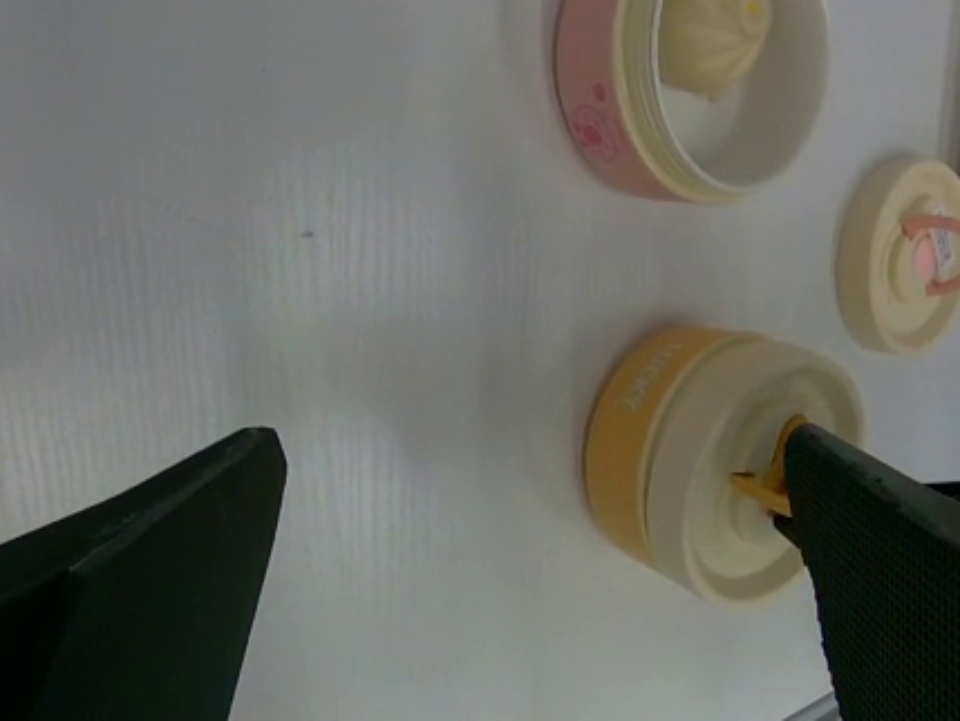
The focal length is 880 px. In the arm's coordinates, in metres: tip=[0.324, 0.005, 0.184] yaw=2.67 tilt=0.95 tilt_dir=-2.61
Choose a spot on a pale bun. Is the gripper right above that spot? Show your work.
Pale bun: pixel (714, 3)
Going straight down, the gripper lands at: (219, 347)
Error right in the picture ≈ 0.178 m
Error up in the picture ≈ 0.124 m
Picture right, in the arm's axes = (cos(yaw), sin(yaw)) = (cos(2.67), sin(2.67)) = (-0.891, 0.454)
Picture up, in the arm's axes = (-sin(yaw), cos(yaw)) = (-0.454, -0.891)
Move = error right * picture right + error up * picture up = 0.178 * (-0.891, 0.454) + 0.124 * (-0.454, -0.891) = (-0.215, -0.030) m
New position = tip + move = (0.324, 0.005) + (-0.215, -0.030) = (0.109, -0.025) m
Distance to move = sqrt((-0.215)^2 + (-0.030)^2) = 0.217 m
Lined up (within 0.02 m)? 0.217 >= 0.02, so no
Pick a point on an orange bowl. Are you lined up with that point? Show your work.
Orange bowl: pixel (638, 446)
Going straight down, the gripper lands at: (219, 347)
Error right in the picture ≈ 0.161 m
Error up in the picture ≈ -0.051 m
Picture right, in the arm's axes = (cos(yaw), sin(yaw)) = (cos(2.67), sin(2.67)) = (-0.891, 0.454)
Picture up, in the arm's axes = (-sin(yaw), cos(yaw)) = (-0.454, -0.891)
Move = error right * picture right + error up * picture up = 0.161 * (-0.891, 0.454) + (-0.051) * (-0.454, -0.891) = (-0.120, 0.119) m
New position = tip + move = (0.324, 0.005) + (-0.120, 0.119) = (0.204, 0.124) m
Distance to move = sqrt((-0.120)^2 + 0.119^2) = 0.169 m
Lined up (within 0.02 m)? 0.169 >= 0.02, so no
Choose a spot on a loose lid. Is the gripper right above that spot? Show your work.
Loose lid: pixel (905, 251)
Going straight down, the gripper lands at: (219, 347)
Error right in the picture ≈ 0.384 m
Error up in the picture ≈ 0.025 m
Picture right, in the arm's axes = (cos(yaw), sin(yaw)) = (cos(2.67), sin(2.67)) = (-0.891, 0.454)
Picture up, in the arm's axes = (-sin(yaw), cos(yaw)) = (-0.454, -0.891)
Move = error right * picture right + error up * picture up = 0.384 * (-0.891, 0.454) + 0.025 * (-0.454, -0.891) = (-0.353, 0.152) m
New position = tip + move = (0.324, 0.005) + (-0.353, 0.152) = (-0.029, 0.157) m
Distance to move = sqrt((-0.353)^2 + 0.152^2) = 0.384 m
Lined up (within 0.02 m)? 0.384 >= 0.02, so no
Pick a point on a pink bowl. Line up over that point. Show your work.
Pink bowl: pixel (605, 77)
Going straight down, the gripper lands at: (219, 347)
Error right in the picture ≈ 0.134 m
Error up in the picture ≈ 0.094 m
Picture right, in the arm's axes = (cos(yaw), sin(yaw)) = (cos(2.67), sin(2.67)) = (-0.891, 0.454)
Picture up, in the arm's axes = (-sin(yaw), cos(yaw)) = (-0.454, -0.891)
Move = error right * picture right + error up * picture up = 0.134 * (-0.891, 0.454) + 0.094 * (-0.454, -0.891) = (-0.162, -0.023) m
New position = tip + move = (0.324, 0.005) + (-0.162, -0.023) = (0.162, -0.018) m
Distance to move = sqrt((-0.162)^2 + (-0.023)^2) = 0.164 m
Already lined up (within 0.02 m)? 0.164 >= 0.02, so no
